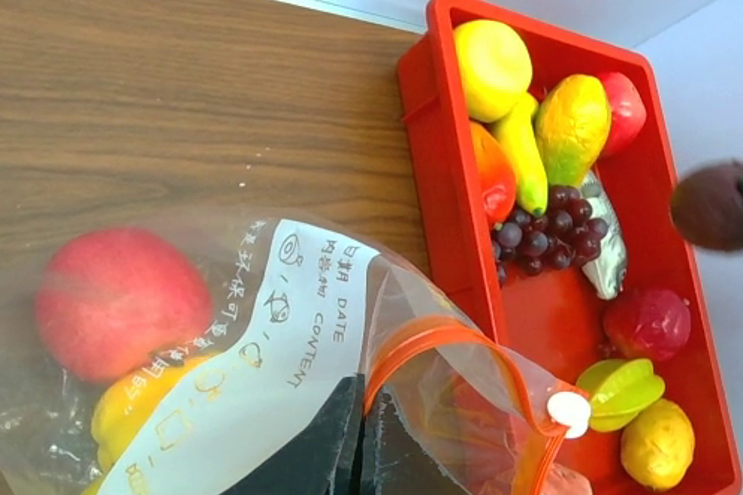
<question>The red apple at (123, 296) less wide than 1 in? Write 1 for yes and 0 for no.</question>
<answer>0</answer>
<question>Let me know the depth of the food at (495, 62). Answer in a sentence.</question>
<answer>The photo places the food at (495, 62) at a depth of 16.7 in.</answer>
